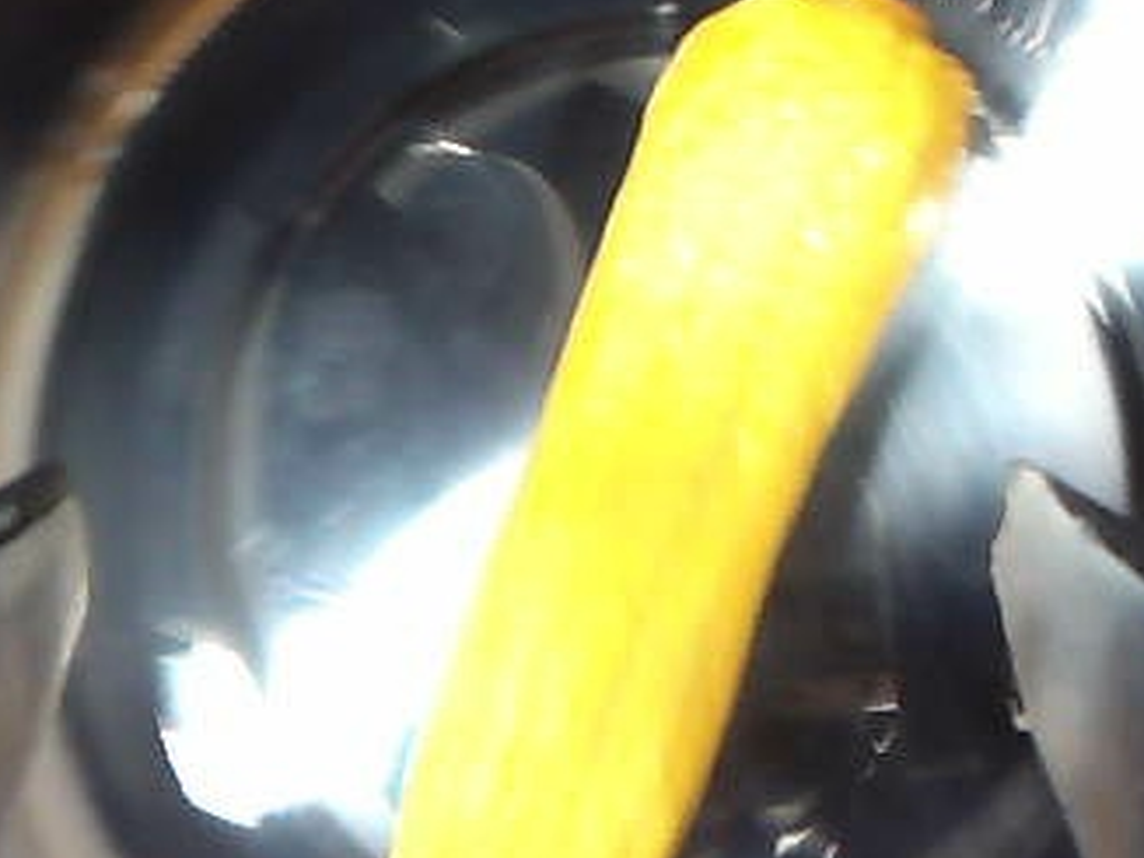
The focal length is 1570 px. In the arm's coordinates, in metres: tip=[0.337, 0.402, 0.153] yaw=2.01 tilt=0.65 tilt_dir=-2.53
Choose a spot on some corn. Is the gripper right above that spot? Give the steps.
Corn: pixel (687, 467)
Spot straight below the gripper: (582, 532)
Error right in the image ≈ 0.011 m
Error up in the image ≈ 0.007 m
Image right, in the arm's axes = (cos(yaw), sin(yaw)) = (cos(2.01), sin(2.01)) = (-0.425, 0.905)
Image up, in the arm's axes = (-sin(yaw), cos(yaw)) = (-0.905, -0.425)
Move = error right × image right + error up × image up = 0.011 × (-0.425, 0.905) + 0.007 × (-0.905, -0.425) = (-0.011, 0.007) m
New position = tip + move = (0.337, 0.402) + (-0.011, 0.007) = (0.326, 0.409) m
Distance to move = √((-0.011)² + 0.007²) = 0.013 m
Lined up (within 0.02 m)? 0.013 < 0.02, so yes
